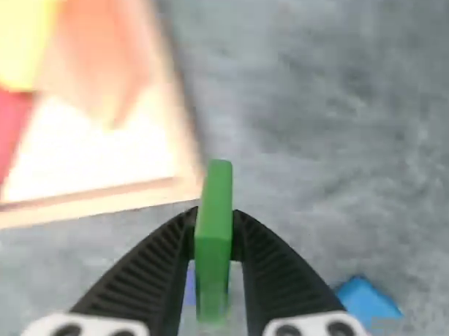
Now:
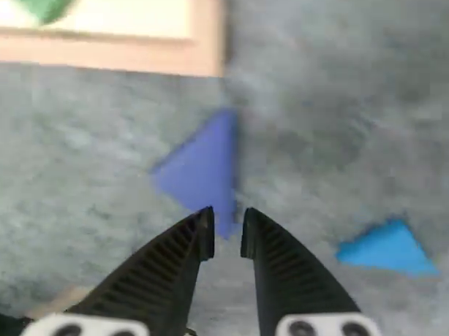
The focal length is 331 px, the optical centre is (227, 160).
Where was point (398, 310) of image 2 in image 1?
out of view
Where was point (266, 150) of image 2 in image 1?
hidden
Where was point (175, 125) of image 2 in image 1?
hidden
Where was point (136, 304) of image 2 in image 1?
on the gripper
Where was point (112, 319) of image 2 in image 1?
on the gripper
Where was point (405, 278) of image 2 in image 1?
[380, 322]
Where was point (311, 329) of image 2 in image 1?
on the gripper
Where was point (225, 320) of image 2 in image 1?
out of view
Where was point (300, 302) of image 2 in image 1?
on the gripper
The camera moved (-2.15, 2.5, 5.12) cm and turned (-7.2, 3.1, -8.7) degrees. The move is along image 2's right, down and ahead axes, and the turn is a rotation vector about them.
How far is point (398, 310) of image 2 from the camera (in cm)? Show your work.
Same point in image 1: out of view, so can't triangulate
Depth by eye ≈ 17.7 cm
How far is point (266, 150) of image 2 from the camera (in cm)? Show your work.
Same point in image 1: hidden, so can't triangulate
Depth by eye ≈ 14.0 cm
